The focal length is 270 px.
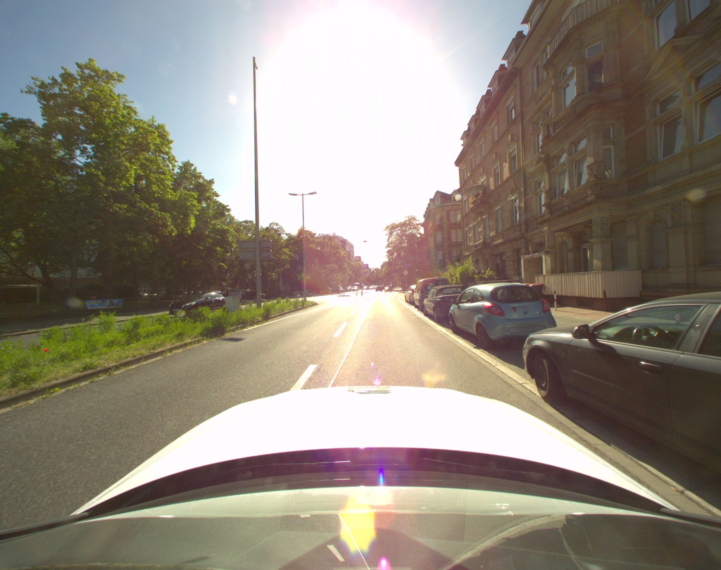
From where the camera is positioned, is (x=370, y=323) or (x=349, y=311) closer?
(x=370, y=323)

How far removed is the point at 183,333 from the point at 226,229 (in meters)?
28.8

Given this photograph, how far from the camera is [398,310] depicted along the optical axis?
16048mm

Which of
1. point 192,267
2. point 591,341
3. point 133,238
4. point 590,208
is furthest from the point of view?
point 192,267

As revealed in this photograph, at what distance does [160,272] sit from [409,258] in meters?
48.3

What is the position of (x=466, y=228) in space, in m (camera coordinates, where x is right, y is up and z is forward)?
(11.63, 6.27, 31.23)

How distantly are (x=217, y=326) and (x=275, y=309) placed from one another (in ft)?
20.0

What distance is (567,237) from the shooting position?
14227 mm

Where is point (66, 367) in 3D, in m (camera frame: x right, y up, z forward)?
(-5.07, -1.41, 4.58)

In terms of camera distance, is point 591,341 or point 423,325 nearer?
point 591,341

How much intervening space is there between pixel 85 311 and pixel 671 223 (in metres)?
31.4

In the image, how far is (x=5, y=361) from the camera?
4.75 metres

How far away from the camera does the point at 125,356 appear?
539 centimetres

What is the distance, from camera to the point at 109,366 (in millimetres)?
4899

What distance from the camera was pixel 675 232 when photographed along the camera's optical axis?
892 centimetres

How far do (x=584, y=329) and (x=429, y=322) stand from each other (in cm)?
810

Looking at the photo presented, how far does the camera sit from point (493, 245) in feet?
75.0

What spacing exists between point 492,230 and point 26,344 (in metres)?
26.5

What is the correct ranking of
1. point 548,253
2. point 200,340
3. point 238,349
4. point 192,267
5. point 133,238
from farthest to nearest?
point 192,267 > point 133,238 > point 548,253 > point 200,340 > point 238,349

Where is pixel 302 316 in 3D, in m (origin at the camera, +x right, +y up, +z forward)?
(-3.12, -1.65, 13.43)

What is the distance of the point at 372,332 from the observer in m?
8.78

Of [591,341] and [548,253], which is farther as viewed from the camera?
[548,253]

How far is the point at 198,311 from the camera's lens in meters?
11.6
